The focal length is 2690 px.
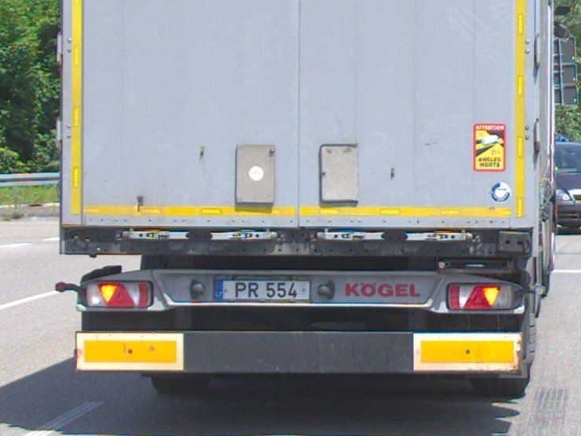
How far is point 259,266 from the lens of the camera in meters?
16.8

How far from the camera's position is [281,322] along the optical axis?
1502cm

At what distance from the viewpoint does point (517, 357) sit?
14.1m

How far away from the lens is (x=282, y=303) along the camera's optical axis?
1429 centimetres

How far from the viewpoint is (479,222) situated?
1396cm

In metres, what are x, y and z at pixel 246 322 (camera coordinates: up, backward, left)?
(-0.58, -14.92, 0.24)

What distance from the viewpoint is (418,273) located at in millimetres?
17420

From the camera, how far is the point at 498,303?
46.2 feet

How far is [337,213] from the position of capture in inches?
554

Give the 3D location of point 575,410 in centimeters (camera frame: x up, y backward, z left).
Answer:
(-117, -1636, -174)

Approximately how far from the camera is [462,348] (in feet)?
46.2

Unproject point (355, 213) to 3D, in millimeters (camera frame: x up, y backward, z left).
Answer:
(23, -14051, -339)
